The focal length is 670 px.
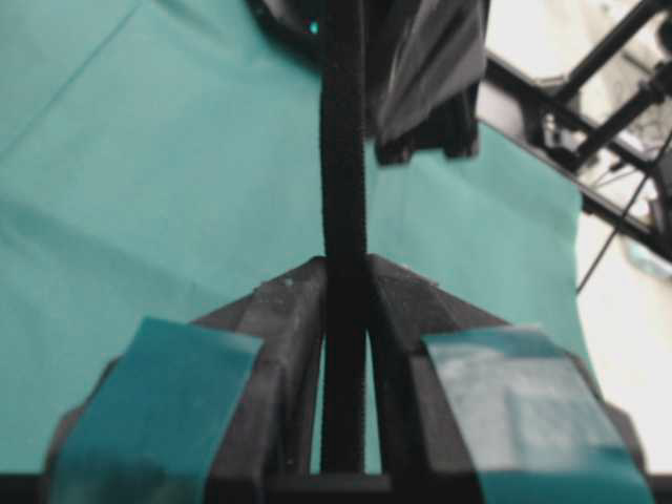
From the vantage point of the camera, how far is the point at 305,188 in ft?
1.608

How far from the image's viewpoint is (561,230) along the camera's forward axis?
2.144 ft

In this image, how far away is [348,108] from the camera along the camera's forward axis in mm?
140

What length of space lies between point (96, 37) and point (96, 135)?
0.333ft

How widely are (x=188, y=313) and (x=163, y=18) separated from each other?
27.6 centimetres

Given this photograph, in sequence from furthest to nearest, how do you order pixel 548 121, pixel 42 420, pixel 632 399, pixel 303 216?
pixel 632 399 → pixel 548 121 → pixel 303 216 → pixel 42 420

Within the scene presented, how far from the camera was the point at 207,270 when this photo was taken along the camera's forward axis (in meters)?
0.396

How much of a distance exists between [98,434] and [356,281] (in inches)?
3.36

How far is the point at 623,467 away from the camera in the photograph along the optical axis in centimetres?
6.2

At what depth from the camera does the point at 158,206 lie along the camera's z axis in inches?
16.01

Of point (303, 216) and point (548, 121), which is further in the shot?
point (548, 121)

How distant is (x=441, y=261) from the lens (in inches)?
20.44

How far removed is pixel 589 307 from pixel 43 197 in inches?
86.70

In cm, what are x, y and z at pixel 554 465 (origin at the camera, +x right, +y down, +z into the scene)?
(2.2, 2.1, 6.3)

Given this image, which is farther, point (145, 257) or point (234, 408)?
point (145, 257)

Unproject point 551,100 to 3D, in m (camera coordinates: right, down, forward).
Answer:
(0.284, -0.184, 0.837)

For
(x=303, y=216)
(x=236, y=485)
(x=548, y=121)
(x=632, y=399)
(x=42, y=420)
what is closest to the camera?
(x=236, y=485)

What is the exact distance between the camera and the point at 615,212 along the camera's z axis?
73.0 cm

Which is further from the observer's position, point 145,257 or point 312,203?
point 312,203

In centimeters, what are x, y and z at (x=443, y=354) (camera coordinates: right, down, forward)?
(1.4, 1.3, 8.2)

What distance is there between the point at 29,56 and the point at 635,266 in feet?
8.690

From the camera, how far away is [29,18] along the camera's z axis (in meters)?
0.452

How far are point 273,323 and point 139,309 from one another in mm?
272
